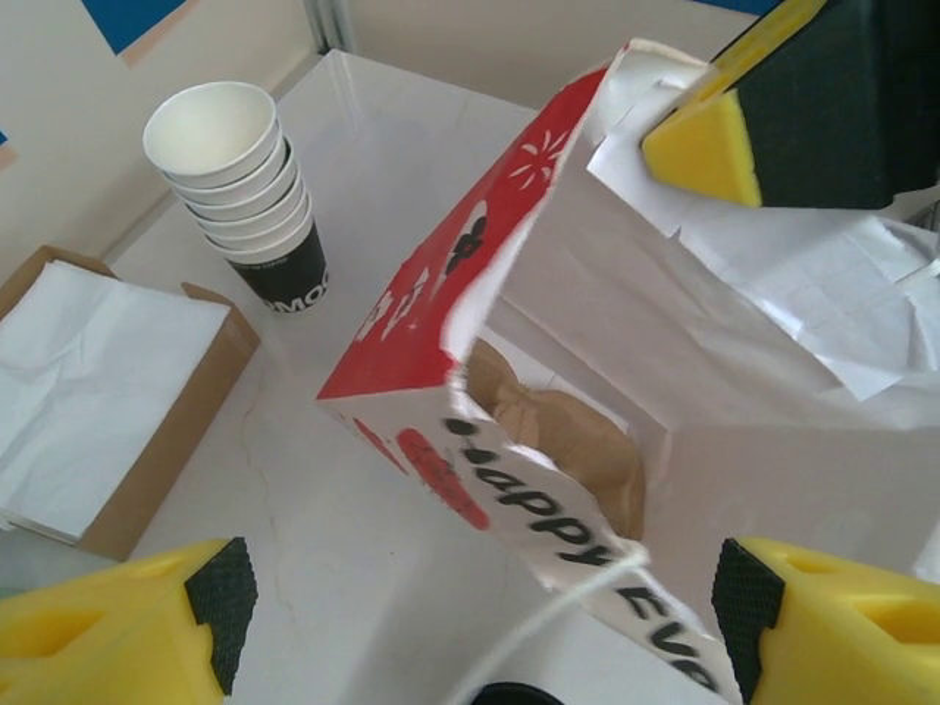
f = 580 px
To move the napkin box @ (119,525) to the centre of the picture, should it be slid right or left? right
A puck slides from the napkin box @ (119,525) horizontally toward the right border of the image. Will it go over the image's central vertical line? yes
